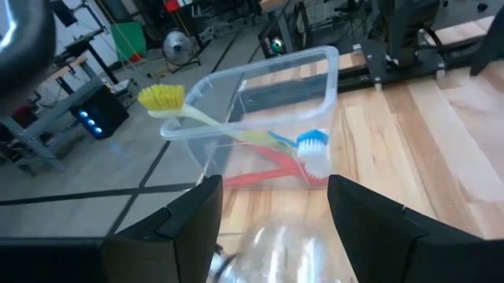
Determine whether the yellow-green brush at x=161, y=97 is within 100 millimeters of the end-effector fingertips. Write 1 for yes and 0 for no.
0
What distance along the pointing axis separates the jaws from the red brush at x=290, y=170? A rough figure will do.
241 millimeters along the approach axis.
How far is the red brush at x=290, y=170 laterally from where the fingertips are? A rough figure will do.
Should be 42 millimeters to the right.
